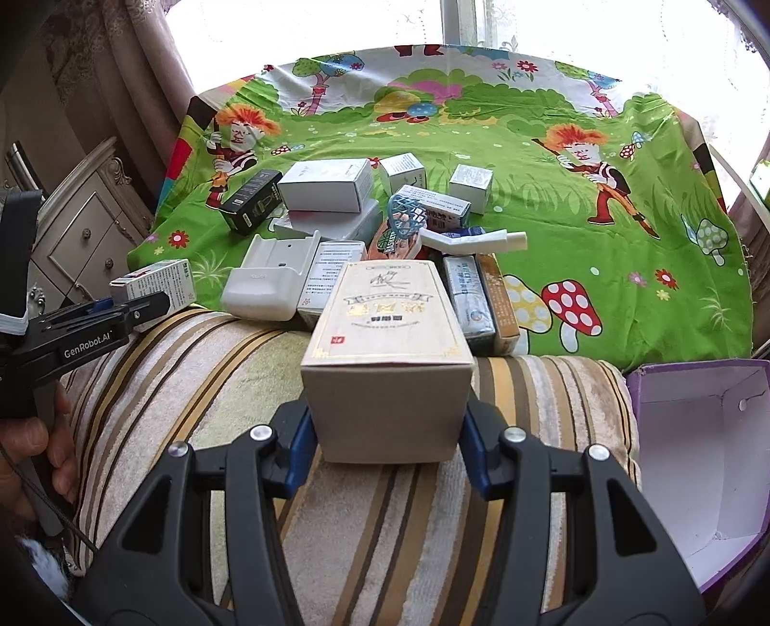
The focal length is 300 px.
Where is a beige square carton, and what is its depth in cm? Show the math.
Position in the image: (389, 361)
Endpoints: (301, 361), (472, 361)
Span in pixels = 472 - 301 = 171 px
Actual span ≈ 5.0 cm
Distance from the camera = focal length × actual span / span in pixels = 300 × 5.0 / 171 = 8.8 cm
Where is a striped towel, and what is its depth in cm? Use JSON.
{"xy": [383, 544], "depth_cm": 7.9}
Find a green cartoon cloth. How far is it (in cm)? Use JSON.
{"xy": [632, 270], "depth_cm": 23.0}
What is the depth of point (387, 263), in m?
0.149
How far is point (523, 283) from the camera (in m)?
0.241
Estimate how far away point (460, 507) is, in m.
0.089
